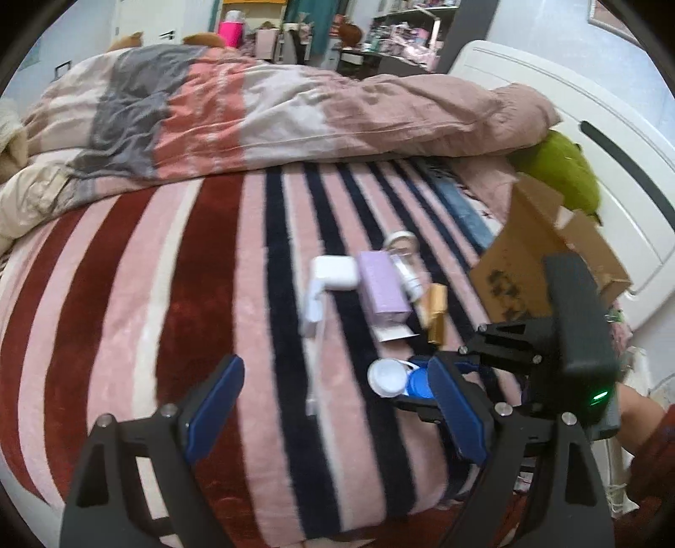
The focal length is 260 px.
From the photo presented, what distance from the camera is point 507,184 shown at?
1.630 feet

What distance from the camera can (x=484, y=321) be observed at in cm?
30.1

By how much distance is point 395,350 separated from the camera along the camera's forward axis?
250 millimetres

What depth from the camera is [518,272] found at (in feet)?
0.832

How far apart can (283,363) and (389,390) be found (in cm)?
9.2

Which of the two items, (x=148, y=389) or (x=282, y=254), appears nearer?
(x=148, y=389)

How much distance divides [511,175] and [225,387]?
2.538 ft

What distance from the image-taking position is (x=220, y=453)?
0.150 metres

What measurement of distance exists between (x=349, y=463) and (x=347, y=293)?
174 millimetres

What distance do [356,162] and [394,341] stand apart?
0.408 meters

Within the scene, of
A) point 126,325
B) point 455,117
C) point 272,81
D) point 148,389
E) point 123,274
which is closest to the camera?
point 148,389

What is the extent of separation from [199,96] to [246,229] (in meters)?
0.277

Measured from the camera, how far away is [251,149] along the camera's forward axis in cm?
37.4

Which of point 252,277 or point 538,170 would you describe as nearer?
point 252,277

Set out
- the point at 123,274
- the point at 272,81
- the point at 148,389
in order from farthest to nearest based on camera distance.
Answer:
the point at 272,81, the point at 123,274, the point at 148,389

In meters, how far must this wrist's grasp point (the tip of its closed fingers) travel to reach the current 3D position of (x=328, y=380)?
0.097

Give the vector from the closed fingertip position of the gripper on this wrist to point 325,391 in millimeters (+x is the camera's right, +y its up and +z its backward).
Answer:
(-9, -56, -77)

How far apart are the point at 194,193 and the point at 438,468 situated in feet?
1.511

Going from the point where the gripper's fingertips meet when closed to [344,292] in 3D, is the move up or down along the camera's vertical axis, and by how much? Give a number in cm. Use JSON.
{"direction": "up", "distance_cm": 2.7}

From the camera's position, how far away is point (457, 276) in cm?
34.3

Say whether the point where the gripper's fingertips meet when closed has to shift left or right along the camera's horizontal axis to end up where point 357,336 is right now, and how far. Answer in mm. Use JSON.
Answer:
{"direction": "right", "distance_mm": 21}

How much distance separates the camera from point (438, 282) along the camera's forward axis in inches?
12.87

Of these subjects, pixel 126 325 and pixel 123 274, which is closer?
pixel 126 325

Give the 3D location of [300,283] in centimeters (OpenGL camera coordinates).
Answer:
(-3.8, 0.2, -27.5)

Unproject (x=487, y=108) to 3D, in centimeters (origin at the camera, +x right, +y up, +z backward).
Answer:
(32.5, 38.0, -38.7)

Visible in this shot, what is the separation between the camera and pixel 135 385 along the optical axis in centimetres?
15.9

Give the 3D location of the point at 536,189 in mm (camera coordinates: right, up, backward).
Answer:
(269, 129, -252)
